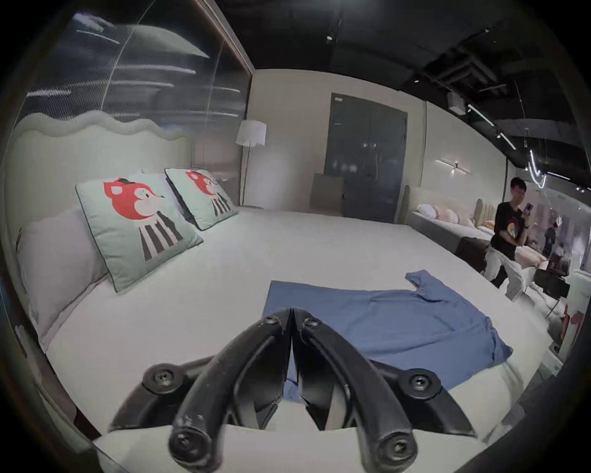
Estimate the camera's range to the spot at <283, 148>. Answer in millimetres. 2610 mm
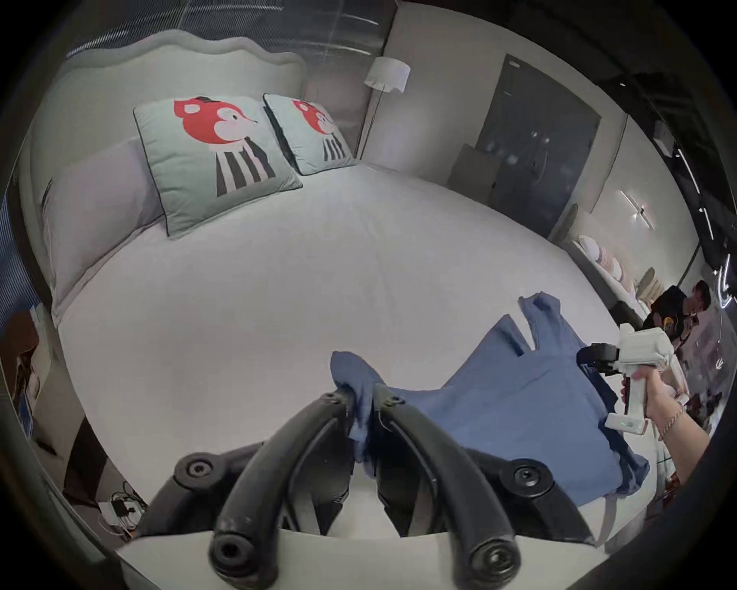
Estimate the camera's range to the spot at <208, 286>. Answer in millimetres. 260 mm
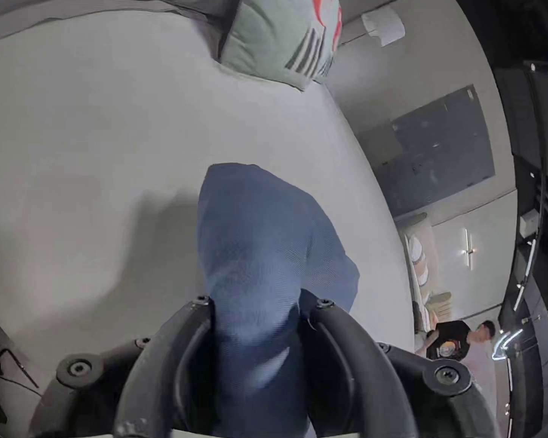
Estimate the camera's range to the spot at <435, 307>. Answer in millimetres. 3583 mm
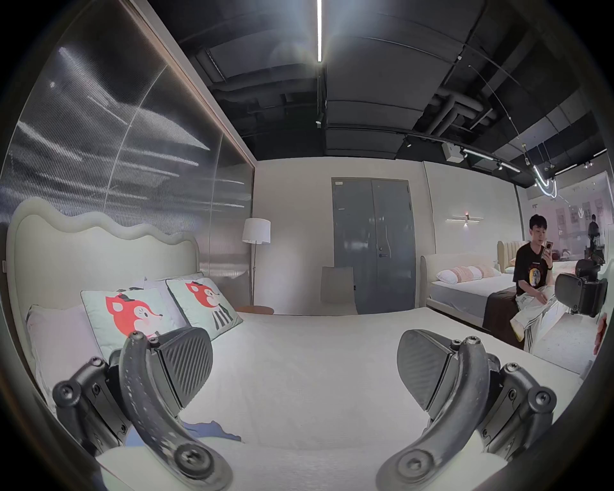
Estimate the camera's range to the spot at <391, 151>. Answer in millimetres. 2726 mm
